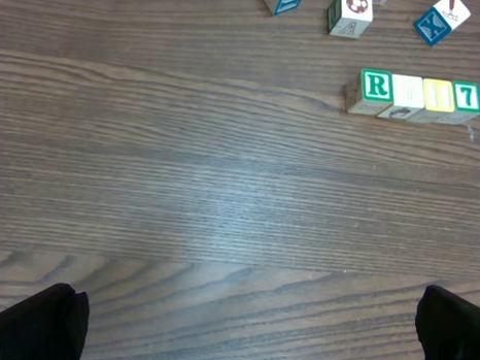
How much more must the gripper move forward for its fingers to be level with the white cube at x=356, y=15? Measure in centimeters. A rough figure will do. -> The white cube at x=356, y=15 is 27 cm ahead.
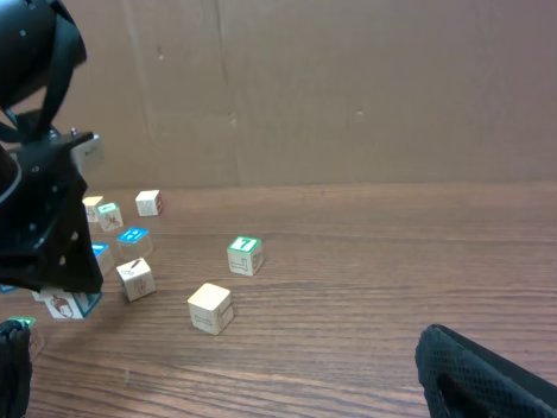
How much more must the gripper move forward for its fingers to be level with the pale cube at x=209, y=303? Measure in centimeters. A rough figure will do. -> The pale cube at x=209, y=303 is 20 cm ahead.
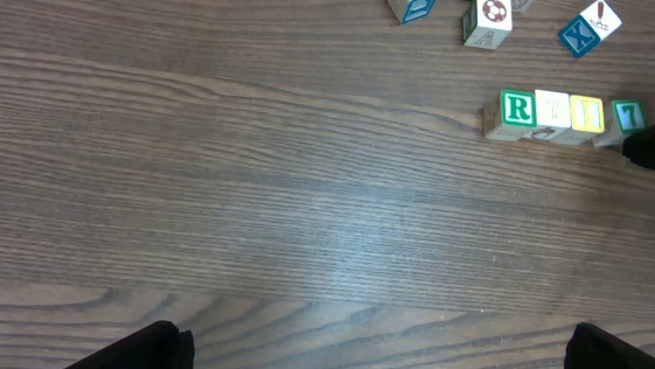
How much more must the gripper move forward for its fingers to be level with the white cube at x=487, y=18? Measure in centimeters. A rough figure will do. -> The white cube at x=487, y=18 is 27 cm ahead.
